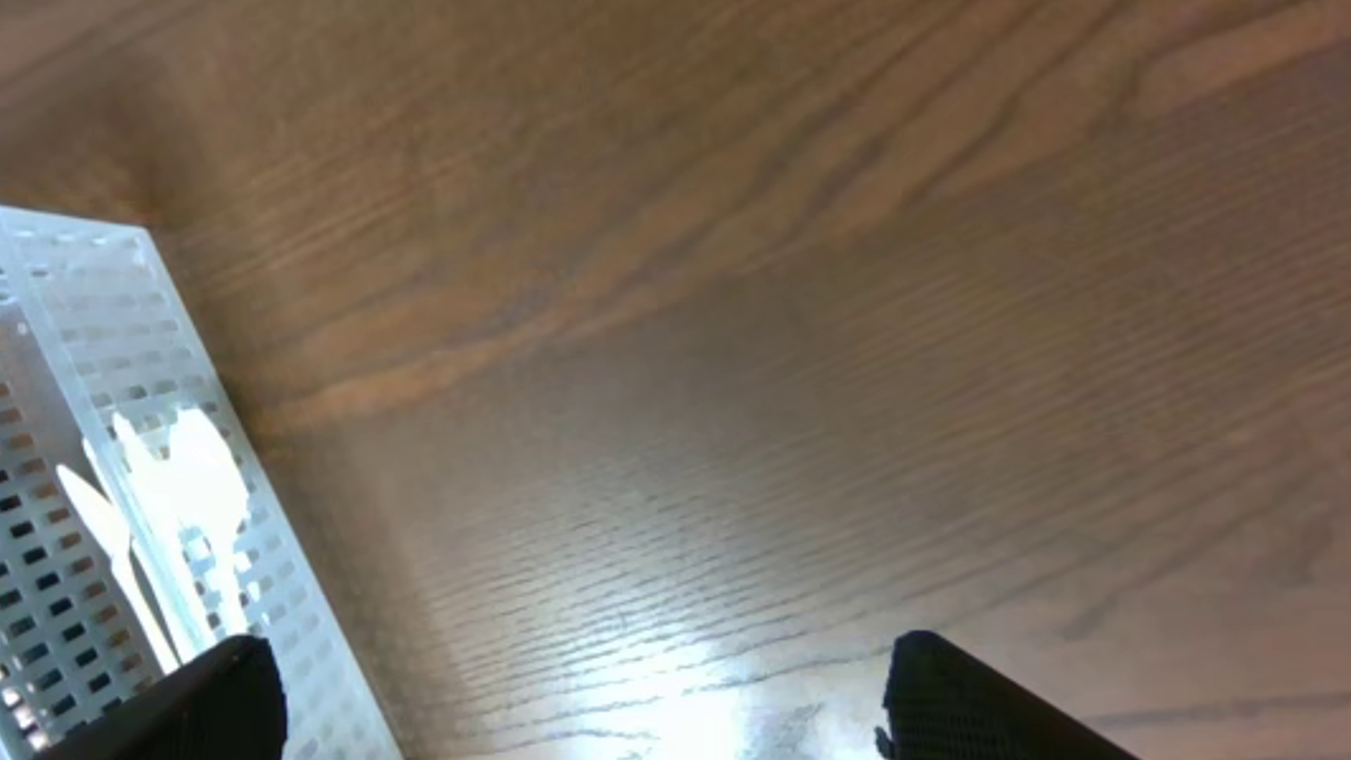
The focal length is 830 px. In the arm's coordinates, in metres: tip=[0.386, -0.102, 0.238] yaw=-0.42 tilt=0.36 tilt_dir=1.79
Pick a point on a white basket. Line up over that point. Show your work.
White basket: pixel (44, 504)
Where the gripper would land: (704, 400)
Offset right in the picture ≈ -0.312 m
Offset up in the picture ≈ -0.060 m
Picture right, in the arm's axes = (cos(yaw), sin(yaw)) = (cos(-0.42), sin(-0.42)) = (0.913, -0.408)
Picture up, in the arm's axes = (-sin(yaw), cos(yaw)) = (0.408, 0.913)
Move = offset right × picture right + offset up × picture up = -0.312 × (0.913, -0.408) + (-0.060) × (0.408, 0.913) = (-0.309, 0.073) m
Target = tip + move = (0.386, -0.102) + (-0.309, 0.073) = (0.077, -0.029) m
Distance to move = √((-0.309)² + 0.073²) = 0.318 m
Lined up to begin with (within 0.02 m)? 0.318 ≥ 0.02, so no
